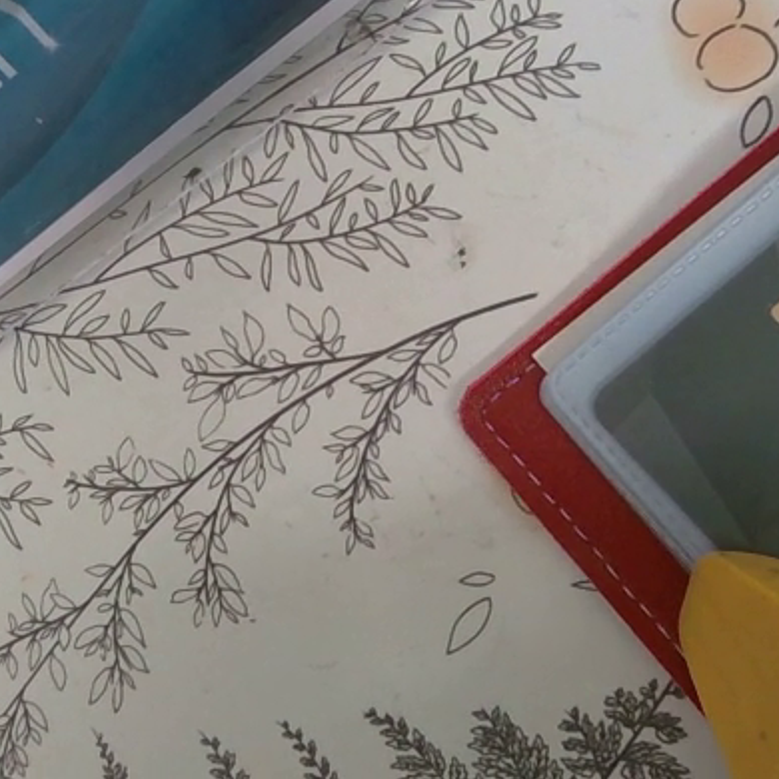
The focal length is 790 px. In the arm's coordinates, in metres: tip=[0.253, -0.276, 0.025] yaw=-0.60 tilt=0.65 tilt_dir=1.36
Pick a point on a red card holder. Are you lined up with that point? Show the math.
Red card holder: pixel (552, 474)
Where the gripper would land if it went straight down: (343, 567)
Gap right in the image ≈ 0.028 m
Gap up in the image ≈ 0.013 m
Image right, in the arm's axes = (cos(yaw), sin(yaw)) = (cos(-0.60), sin(-0.60)) = (0.825, -0.565)
Image up, in the arm's axes = (-sin(yaw), cos(yaw)) = (0.565, 0.825)
Move = gap right × image right + gap up × image up = 0.028 × (0.825, -0.565) + 0.013 × (0.565, 0.825) = (0.030, -0.005) m
New position = tip + move = (0.253, -0.276) + (0.030, -0.005) = (0.283, -0.281) m
Distance to move = √(0.030² + (-0.005)²) = 0.030 m
Lined up (within 0.02 m)? 0.030 ≥ 0.02, so no
